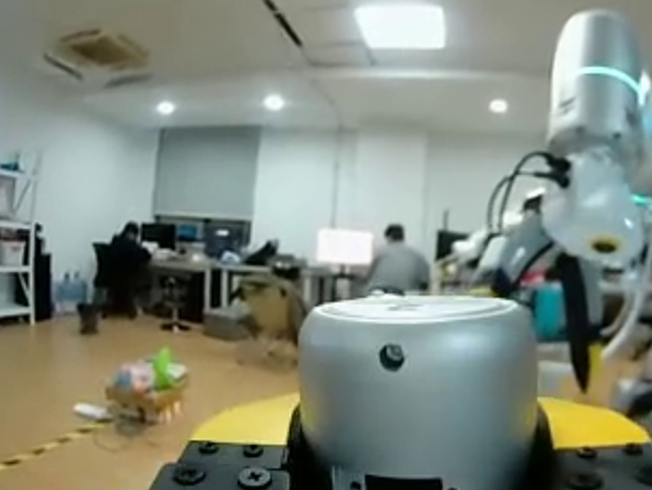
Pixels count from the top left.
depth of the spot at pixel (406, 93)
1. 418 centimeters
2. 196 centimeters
1.
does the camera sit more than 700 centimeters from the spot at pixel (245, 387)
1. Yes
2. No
2.
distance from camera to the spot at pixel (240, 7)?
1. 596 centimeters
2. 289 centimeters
2.
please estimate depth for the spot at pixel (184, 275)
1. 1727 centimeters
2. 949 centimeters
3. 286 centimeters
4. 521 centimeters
4.
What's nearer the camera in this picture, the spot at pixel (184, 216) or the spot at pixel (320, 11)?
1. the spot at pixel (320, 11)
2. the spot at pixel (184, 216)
1.
